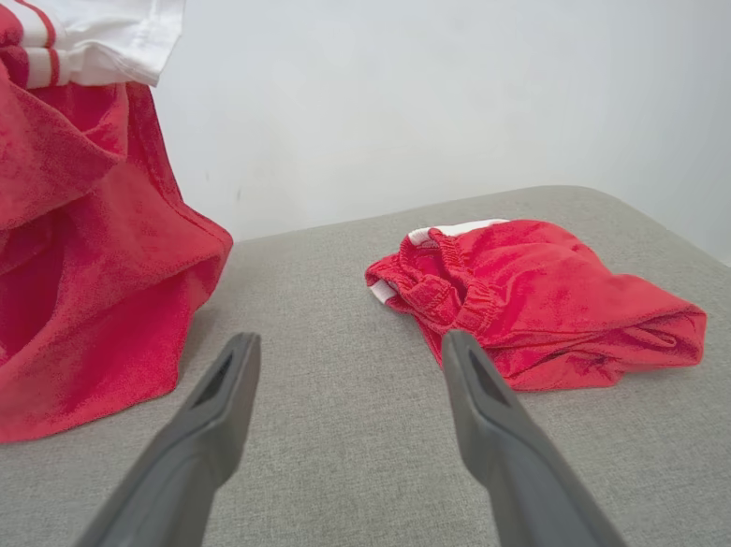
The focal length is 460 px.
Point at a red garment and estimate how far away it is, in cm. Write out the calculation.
Pixel: (573, 323)
Opposite edges: (388, 305), (694, 305)
Span in the image = 694 - 388 = 306 px
Physical span: about 18.3 cm
Depth = focal length * physical span / span in the image = 460 * 18.3 / 306 = 27.5 cm
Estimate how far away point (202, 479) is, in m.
0.075
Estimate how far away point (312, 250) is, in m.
0.442
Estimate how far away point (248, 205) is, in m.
0.641
